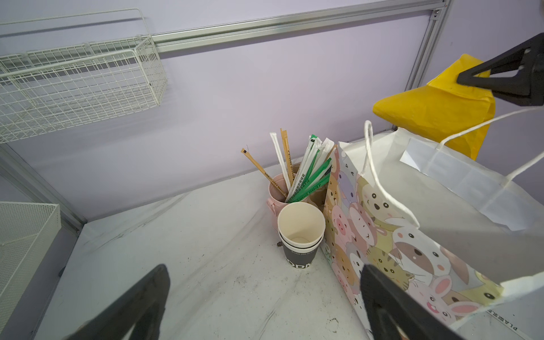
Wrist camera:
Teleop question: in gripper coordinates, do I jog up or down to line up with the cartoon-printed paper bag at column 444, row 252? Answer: In the gripper frame, the vertical direction toward the cartoon-printed paper bag at column 444, row 252 is down.
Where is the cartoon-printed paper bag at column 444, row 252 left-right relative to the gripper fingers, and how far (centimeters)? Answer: 15.5 centimeters right to line up with the cartoon-printed paper bag at column 444, row 252.
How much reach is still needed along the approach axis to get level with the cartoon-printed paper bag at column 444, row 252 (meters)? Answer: Looks like 0.053 meters.
